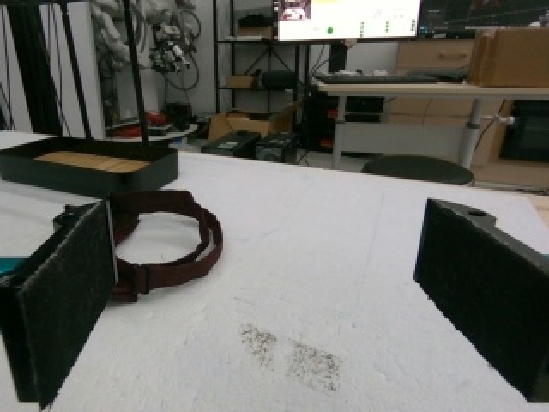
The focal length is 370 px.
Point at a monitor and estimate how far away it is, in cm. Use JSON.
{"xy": [313, 21], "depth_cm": 160.5}
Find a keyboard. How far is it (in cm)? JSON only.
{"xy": [328, 78], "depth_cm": 150.0}
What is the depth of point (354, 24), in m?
1.580
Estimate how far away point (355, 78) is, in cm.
147.0
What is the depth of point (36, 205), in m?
0.355
